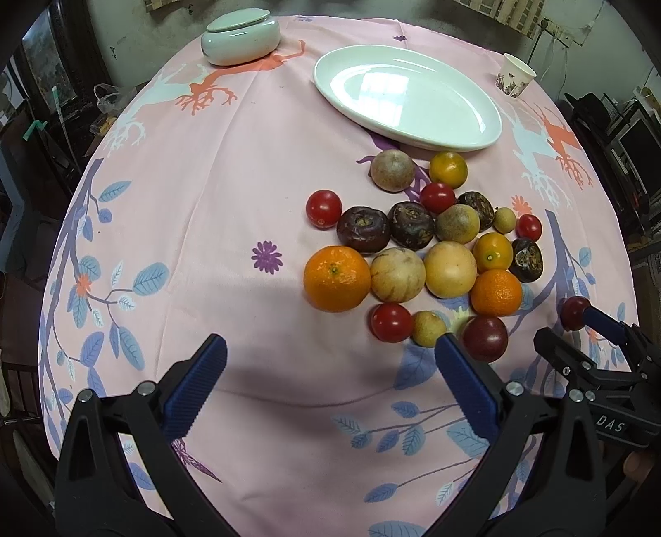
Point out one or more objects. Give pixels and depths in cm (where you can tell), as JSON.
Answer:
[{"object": "oval white plate", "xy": [407, 96], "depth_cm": 27.8}, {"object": "lidded pale green pot", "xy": [241, 37]}, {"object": "dark plum", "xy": [484, 338], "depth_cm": 15.6}]

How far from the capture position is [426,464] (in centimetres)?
14.2

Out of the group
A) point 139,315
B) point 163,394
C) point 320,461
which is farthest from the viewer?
point 139,315

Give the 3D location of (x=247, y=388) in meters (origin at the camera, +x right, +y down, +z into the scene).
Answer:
(-0.060, 0.091, 0.161)

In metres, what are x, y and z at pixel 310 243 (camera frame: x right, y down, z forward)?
(-0.016, -0.015, 0.204)

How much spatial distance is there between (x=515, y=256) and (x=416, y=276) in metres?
0.12

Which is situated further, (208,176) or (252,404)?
(208,176)

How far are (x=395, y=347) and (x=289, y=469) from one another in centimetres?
12.6

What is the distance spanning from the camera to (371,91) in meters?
0.28

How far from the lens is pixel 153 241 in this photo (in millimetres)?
192

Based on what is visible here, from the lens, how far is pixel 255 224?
0.21 m

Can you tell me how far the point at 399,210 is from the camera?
0.20 meters

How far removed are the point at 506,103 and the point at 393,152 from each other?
346 mm

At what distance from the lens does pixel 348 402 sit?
16.2 cm

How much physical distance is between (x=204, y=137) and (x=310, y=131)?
0.12m

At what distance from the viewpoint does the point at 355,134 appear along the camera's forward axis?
24.3cm

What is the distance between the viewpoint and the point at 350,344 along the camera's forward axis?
178 millimetres

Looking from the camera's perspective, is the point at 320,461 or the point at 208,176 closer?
the point at 320,461
